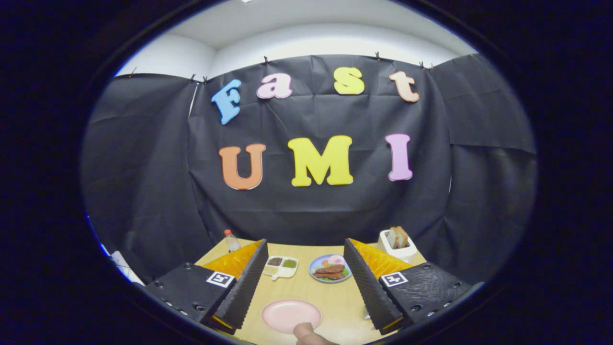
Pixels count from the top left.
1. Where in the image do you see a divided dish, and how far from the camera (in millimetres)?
x=281, y=266, 576 millimeters
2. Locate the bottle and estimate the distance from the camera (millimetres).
x=232, y=240, 569 millimeters
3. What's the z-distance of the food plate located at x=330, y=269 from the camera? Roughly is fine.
537 millimeters.
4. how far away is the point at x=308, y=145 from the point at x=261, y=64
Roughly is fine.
809 millimeters.
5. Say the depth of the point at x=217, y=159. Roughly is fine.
868 millimeters.
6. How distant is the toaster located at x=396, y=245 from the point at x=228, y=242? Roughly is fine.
730 millimeters.
